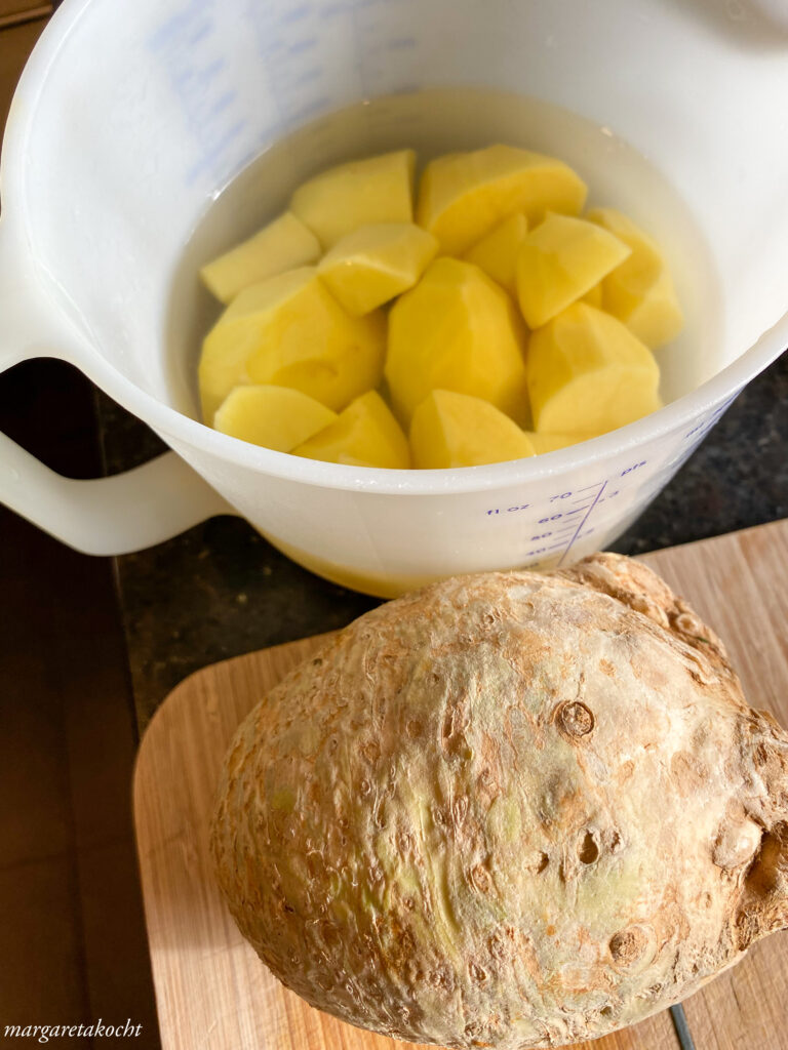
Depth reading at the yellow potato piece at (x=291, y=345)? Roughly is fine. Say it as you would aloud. Fifteen inches.
